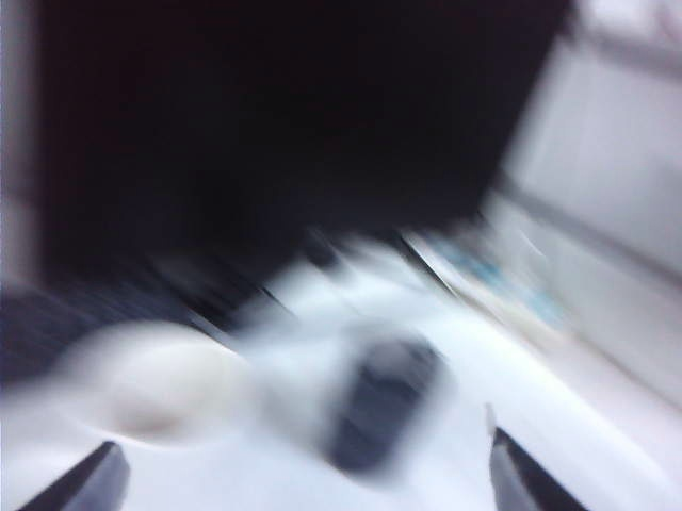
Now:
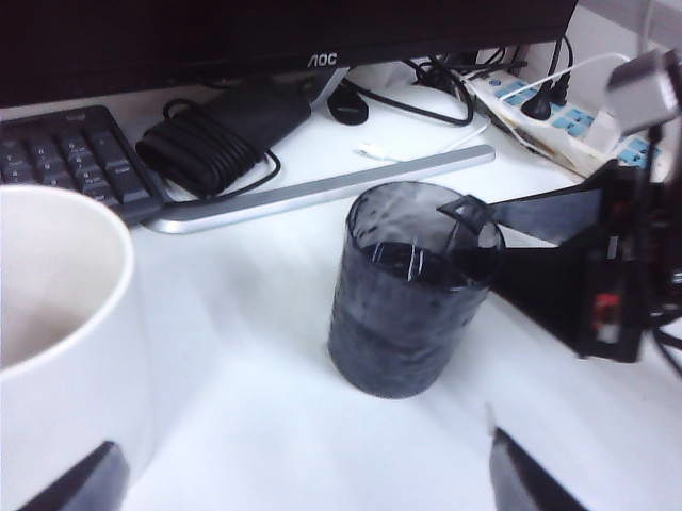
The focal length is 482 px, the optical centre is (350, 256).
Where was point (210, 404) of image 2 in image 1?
[246, 486]
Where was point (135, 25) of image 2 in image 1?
[210, 222]
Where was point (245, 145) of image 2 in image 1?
[260, 294]
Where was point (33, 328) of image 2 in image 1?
[148, 424]
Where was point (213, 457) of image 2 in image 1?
out of view
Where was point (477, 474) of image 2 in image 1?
out of view
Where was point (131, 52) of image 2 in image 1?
[203, 238]
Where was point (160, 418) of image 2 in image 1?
[212, 496]
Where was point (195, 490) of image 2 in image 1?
out of view
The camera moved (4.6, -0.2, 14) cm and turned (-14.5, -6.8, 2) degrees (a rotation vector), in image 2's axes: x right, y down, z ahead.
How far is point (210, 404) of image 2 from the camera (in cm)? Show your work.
In image 1: (246, 486)
Lens distortion: small
Corrected for the turn = (246, 486) rotated by (14.5, 6.8, -2) degrees = (316, 349)
Disparity in x = 316 - 210 = 106 px
Pixels from centre = 316 - 350 = -34 px
Depth = (focal length × move right - pixels from centre × move ahead) / disparity = (482 × 4.6 - (-34) × 14) / 106 = (2217.2 - (-476)) / 106 = 2693.2 / 106 = 25.4 cm
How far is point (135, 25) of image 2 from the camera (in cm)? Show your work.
In image 1: (210, 222)
Lens distortion: small
Corrected for the turn = (210, 222) rotated by (14.5, 6.8, -2) degrees = (262, 101)
Disparity in x = 262 - 135 = 127 px
Pixels from centre = 262 - 350 = -88 px
Depth = (focal length × move right - pixels from centre × move ahead) / disparity = (482 × 4.6 - (-88) × 14) / 127 = (2217.2 - (-1232)) / 127 = 3449.2 / 127 = 27.2 cm
